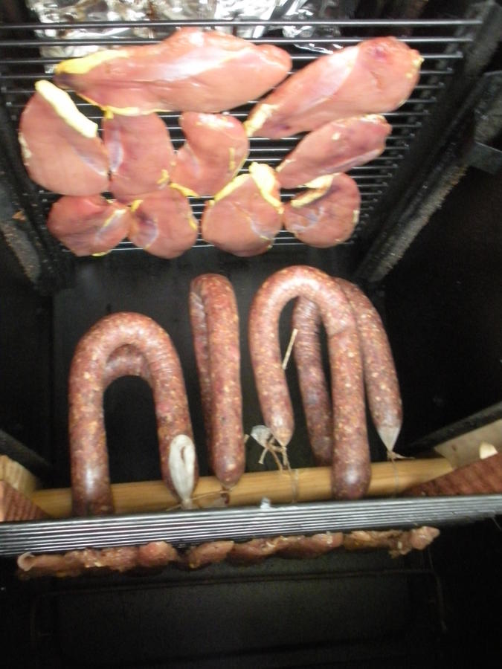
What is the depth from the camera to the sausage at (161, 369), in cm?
70.2
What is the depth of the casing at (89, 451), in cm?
70.2
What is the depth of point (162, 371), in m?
0.68
